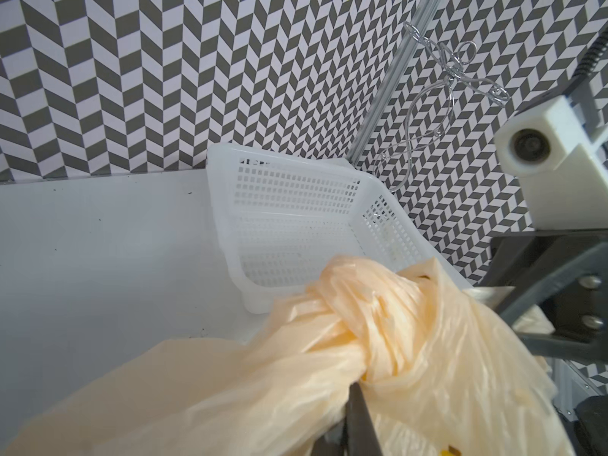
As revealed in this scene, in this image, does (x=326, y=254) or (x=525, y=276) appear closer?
(x=525, y=276)

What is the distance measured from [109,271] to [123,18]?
0.983 feet

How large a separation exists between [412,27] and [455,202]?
0.416m

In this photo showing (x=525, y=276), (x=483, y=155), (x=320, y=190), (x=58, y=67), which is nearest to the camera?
(x=525, y=276)

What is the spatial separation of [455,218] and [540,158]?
0.614 metres

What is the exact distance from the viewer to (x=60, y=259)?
0.335 m

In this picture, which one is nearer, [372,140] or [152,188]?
[152,188]

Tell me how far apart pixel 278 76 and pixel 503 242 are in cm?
49.7

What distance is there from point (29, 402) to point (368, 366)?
325mm

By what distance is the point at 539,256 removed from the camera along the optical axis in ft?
0.463

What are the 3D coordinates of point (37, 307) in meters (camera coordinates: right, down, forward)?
(-0.281, 0.079, 0.294)

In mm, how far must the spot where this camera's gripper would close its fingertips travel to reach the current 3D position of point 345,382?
14

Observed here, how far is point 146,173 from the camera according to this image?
473mm

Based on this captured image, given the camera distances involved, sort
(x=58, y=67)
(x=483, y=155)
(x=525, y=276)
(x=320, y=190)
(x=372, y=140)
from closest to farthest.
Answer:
(x=525, y=276), (x=58, y=67), (x=320, y=190), (x=483, y=155), (x=372, y=140)

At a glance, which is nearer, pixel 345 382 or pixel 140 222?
pixel 345 382

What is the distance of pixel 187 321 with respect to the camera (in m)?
0.328

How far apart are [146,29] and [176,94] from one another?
0.085 metres

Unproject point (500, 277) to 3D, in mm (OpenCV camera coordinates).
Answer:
(116, 27, 139)

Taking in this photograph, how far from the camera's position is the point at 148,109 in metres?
0.438

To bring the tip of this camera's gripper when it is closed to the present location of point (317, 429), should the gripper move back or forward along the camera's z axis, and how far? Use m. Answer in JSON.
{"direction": "back", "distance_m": 0.019}

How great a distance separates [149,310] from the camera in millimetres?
323

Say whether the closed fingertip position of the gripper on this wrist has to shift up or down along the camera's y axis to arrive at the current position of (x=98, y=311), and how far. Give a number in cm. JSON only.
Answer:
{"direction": "down", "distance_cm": 3.5}

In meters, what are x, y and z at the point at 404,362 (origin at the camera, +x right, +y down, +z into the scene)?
(0.037, 0.047, 0.089)

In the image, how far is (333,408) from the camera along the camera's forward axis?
0.078m

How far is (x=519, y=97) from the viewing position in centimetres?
53.3

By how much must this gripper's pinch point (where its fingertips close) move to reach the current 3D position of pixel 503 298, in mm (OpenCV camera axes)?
(96, -20, 31)

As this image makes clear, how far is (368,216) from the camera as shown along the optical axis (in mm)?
564
